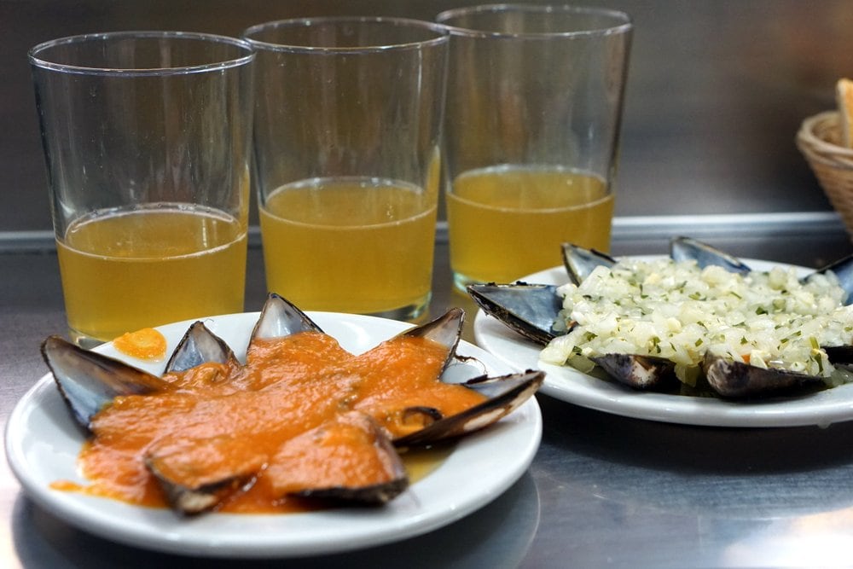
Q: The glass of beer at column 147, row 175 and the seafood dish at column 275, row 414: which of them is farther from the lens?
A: The glass of beer.
